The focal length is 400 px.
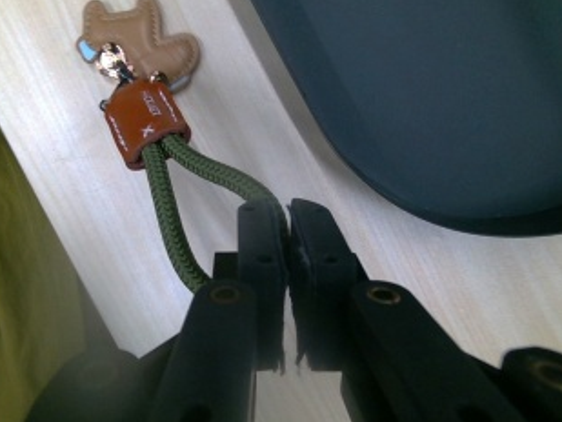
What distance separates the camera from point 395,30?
16.4cm

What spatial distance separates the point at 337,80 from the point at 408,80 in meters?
0.03

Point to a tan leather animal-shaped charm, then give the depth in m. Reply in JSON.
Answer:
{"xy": [146, 42], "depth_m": 0.166}

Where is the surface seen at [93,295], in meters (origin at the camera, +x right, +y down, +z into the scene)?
(-0.096, 0.043, 0.193)

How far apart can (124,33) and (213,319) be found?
150 millimetres

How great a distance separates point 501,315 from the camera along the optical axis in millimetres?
184

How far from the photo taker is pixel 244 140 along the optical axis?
178mm

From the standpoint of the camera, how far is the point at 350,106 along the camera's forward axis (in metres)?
0.17

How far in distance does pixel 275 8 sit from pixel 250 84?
33 millimetres

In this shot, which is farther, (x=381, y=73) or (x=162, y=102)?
(x=381, y=73)

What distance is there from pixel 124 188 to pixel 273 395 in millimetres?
125

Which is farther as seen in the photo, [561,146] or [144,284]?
[144,284]

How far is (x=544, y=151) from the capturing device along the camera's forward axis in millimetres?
168

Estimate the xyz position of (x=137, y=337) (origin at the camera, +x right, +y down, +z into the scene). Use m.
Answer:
(-0.073, 0.064, 0.195)

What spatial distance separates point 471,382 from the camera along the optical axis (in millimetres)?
54

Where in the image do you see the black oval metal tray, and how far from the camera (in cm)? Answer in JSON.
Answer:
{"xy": [450, 90], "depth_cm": 16.6}

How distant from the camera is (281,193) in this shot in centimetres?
18.2

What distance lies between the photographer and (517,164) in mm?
169

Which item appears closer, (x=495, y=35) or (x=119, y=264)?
(x=495, y=35)
